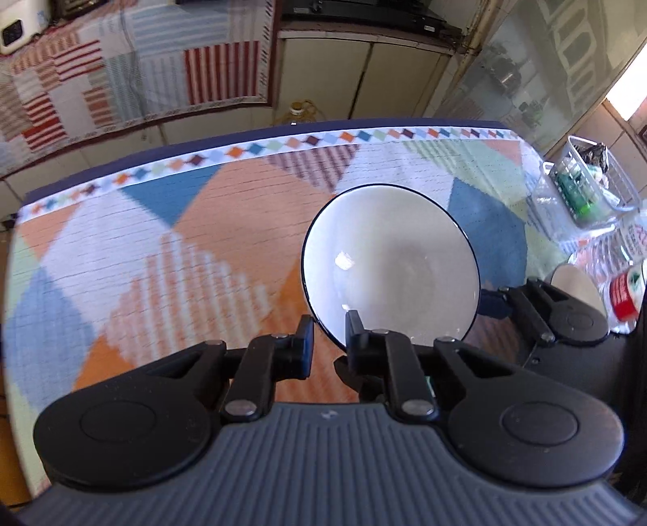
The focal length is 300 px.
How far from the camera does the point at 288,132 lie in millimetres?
346

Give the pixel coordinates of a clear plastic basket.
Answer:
(586, 182)

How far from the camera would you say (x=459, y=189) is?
34.9cm

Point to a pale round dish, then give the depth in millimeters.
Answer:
[574,283], 252 millimeters

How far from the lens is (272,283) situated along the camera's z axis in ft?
0.843

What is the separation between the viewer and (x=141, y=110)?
2.755 ft

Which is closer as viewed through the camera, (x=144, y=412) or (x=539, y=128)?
(x=144, y=412)

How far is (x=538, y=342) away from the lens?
0.428 ft

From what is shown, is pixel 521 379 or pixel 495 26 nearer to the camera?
pixel 521 379

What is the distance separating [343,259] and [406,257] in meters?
0.043

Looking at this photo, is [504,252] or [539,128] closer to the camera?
[504,252]

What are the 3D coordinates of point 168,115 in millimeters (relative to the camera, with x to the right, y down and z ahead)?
(-574, -485, 910)

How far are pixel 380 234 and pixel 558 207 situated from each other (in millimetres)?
304

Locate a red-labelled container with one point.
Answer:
(625, 295)

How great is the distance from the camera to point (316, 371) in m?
0.228

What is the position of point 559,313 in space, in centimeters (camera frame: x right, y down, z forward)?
(14.4, 4.0, 14.2)

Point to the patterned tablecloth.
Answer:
[161,243]

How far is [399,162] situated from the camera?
1.155 feet

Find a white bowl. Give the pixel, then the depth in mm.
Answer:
[388, 267], 187 mm

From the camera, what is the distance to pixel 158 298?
23.1 centimetres

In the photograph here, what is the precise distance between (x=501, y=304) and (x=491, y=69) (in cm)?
95.0

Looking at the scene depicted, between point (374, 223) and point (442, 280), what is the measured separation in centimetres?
5.9
